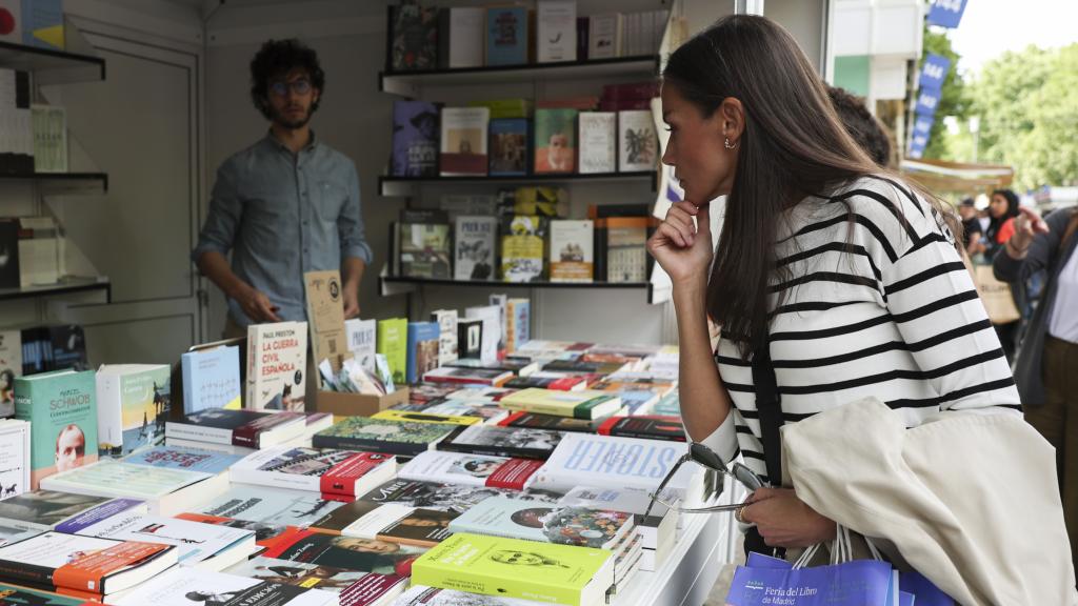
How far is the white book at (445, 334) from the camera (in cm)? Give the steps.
Edge pixels: (444, 309), (452, 361)
Actual size ≈ 19.2 cm
Apparent size = √((452 − 444)² + (361 − 309)²) = 53 px
Focal length ≈ 820 px
Depth = focal length × actual size / apparent size = 820 × 19.2 / 53 = 297.1 cm
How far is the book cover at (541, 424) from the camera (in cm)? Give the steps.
Edge pixels: (504, 418), (597, 426)
Actual size ≈ 22.7 cm
Apparent size = √((597 − 504)² + (426 − 418)²) = 93 px
Depth = focal length × actual size / apparent size = 820 × 22.7 / 93 = 200.2 cm
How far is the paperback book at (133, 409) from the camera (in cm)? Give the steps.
Edge pixels: (128, 363), (128, 454)
Actual size ≈ 18.5 cm
Apparent size = 454 − 363 = 91 px
Depth = focal length × actual size / apparent size = 820 × 18.5 / 91 = 166.7 cm
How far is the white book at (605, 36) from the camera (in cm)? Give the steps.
Edge pixels: (605, 14), (605, 58)
Actual size ≈ 21.1 cm
Apparent size = 58 − 14 = 44 px
Depth = focal length × actual size / apparent size = 820 × 21.1 / 44 = 393.2 cm
